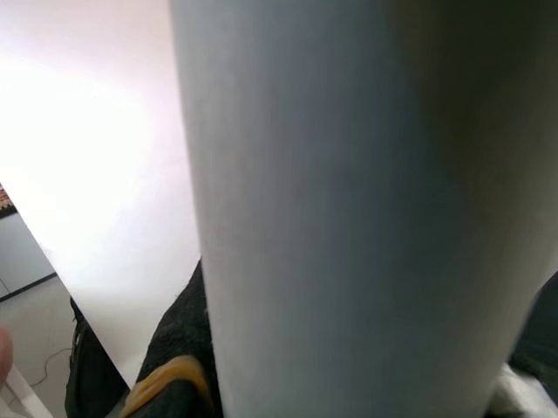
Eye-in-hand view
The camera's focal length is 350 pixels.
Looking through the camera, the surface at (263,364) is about 5.5 centimeters away.
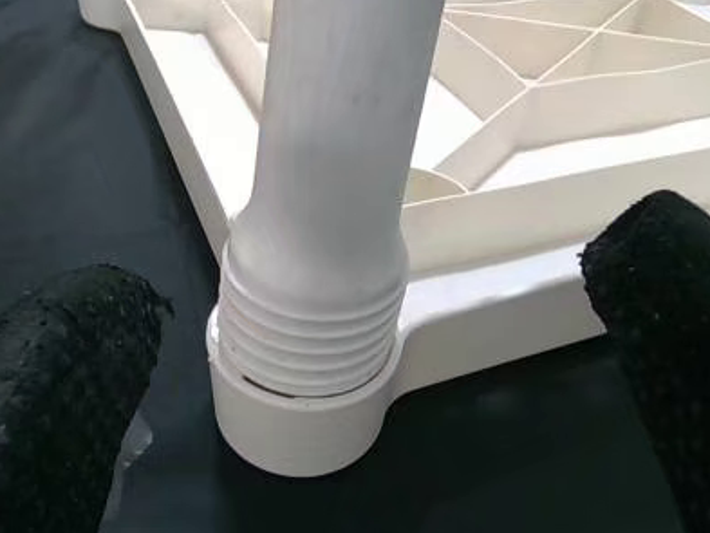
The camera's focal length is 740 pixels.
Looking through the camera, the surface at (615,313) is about 9.6 centimeters away.
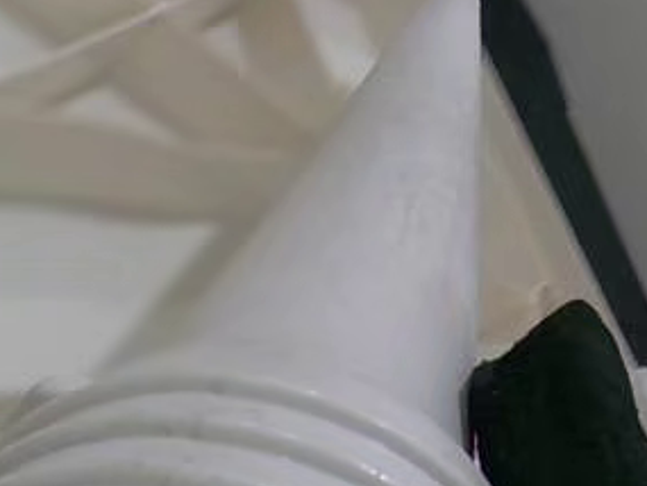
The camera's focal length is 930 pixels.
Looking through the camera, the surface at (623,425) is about 7.3 centimeters away.
